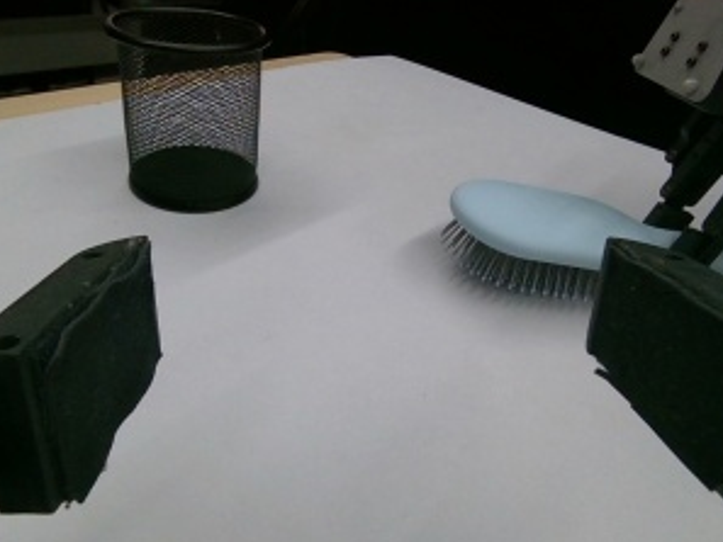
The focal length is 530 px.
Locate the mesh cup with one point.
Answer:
(186,103)

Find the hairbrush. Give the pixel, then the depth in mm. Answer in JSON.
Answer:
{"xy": [541, 222], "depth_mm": 298}

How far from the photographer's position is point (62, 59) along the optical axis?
1.578m

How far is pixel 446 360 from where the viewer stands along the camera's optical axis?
25.3 centimetres

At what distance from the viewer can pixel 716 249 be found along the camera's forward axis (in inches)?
11.55

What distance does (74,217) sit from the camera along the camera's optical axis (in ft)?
0.975

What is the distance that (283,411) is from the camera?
8.42 inches

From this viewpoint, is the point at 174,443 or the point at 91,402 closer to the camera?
the point at 91,402

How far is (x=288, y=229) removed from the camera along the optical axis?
1.057ft

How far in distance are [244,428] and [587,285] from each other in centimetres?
21.5

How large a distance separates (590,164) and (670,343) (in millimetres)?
441

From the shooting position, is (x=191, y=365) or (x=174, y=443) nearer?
(x=174, y=443)

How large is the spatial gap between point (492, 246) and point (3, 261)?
25.8 cm

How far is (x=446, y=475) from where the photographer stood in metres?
0.203

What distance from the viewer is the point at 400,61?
68.1cm

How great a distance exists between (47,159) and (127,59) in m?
0.122

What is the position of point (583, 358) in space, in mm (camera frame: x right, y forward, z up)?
(111, 269, -44)

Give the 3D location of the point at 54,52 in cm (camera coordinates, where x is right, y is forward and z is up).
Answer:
(-93.0, 154.7, 66.5)

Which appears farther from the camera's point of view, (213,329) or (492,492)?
(213,329)
